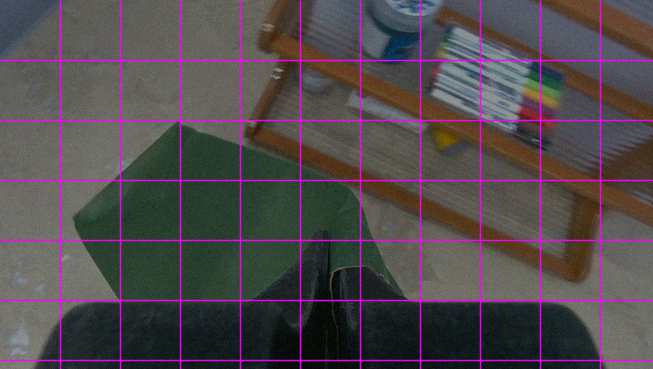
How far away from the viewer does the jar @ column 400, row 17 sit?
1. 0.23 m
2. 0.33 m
2
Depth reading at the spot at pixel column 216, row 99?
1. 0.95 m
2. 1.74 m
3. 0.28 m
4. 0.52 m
4
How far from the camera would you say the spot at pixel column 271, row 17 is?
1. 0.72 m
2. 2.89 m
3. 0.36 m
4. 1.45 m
3
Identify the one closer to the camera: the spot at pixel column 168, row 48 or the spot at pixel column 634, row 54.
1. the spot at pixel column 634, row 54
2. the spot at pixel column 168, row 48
1
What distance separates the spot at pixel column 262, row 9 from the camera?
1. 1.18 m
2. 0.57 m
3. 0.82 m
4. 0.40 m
2
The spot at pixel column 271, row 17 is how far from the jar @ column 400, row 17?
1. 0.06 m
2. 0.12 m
2
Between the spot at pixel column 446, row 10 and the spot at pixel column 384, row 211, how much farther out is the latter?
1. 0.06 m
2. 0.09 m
2
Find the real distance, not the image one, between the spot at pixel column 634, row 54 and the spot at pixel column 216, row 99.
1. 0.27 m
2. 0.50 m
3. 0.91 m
2
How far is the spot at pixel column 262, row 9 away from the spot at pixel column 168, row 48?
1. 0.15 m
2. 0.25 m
1
